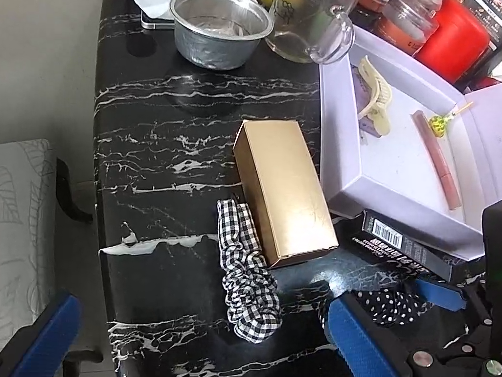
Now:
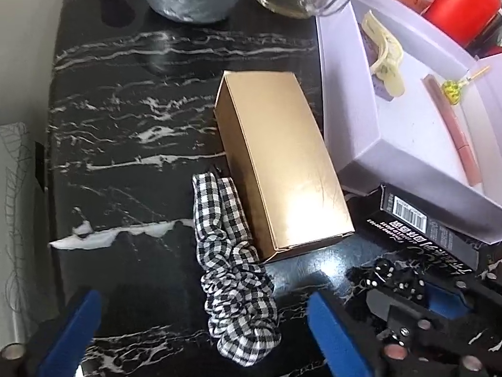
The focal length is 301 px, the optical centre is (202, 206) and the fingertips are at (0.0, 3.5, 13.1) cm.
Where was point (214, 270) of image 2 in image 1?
[233, 272]
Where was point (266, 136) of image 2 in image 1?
[274, 172]
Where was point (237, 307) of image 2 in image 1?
[250, 299]
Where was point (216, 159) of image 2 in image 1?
[234, 188]
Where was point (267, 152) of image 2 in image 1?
[274, 184]
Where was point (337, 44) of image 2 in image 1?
[335, 90]
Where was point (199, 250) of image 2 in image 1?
[222, 257]
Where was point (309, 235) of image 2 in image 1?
[304, 247]
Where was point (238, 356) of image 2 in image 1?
[250, 335]
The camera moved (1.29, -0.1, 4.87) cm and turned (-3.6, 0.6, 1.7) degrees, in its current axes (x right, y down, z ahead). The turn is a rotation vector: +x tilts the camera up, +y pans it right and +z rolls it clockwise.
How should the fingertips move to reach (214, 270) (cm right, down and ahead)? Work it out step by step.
Match in image 1: (233, 272)
Lens distortion: small
With the camera's turn undone = (233, 272) rotated by (3.6, -0.6, -1.7) degrees = (231, 251)
Disparity in y = 251 - 270 = -19 px
Pixels from centre = 251 - 206 = 45 px
Depth = (focal length × move down - pixels from centre × move ahead) / disparity = (301 × (-0.1) - 45 × 4.87) / (-19) = (-30.1 - 219.15) / (-19) = -249.25 / (-19) = 13.1 cm
Right of the camera = (x - centre x) × depth / focal length = (214 - 202) × 13.1 / 301 = 0.5 cm
Down from the camera = (y - centre y) × depth / focal length = (270 - 206) × 13.1 / 301 = 2.8 cm
Offset = (right, down, depth) - fingertips = (0.5, 2.8, 13.1) - (0.0, 3.5, 13.1) = (0.5, -0.7, 0.0) cm
Is that point where the fingertips would close? yes
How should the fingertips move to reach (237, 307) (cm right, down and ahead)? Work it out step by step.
Match in image 1: (250, 299)
Lens distortion: small
With the camera's turn undone = (250, 299) rotated by (3.6, -0.6, -1.7) degrees = (248, 277)
Disparity in y = 277 - 307 = -30 px
Pixels from centre = 277 - 206 = 71 px
Depth = (focal length × move down - pixels from centre × move ahead) / disparity = (301 × (-0.1) - 71 × 4.87) / (-30) = (-30.1 - 345.77) / (-30) = -375.87 / (-30) = 12.5 cm
Right of the camera ≈ 1.5 cm
Down from the camera ≈ 4.4 cm
Offset = (right, down, depth) - fingertips = (1.5, 4.4, 12.5) - (0.0, 3.5, 13.1) = (1.5, 0.9, -0.6) cm
Is that point where the fingertips would close? yes
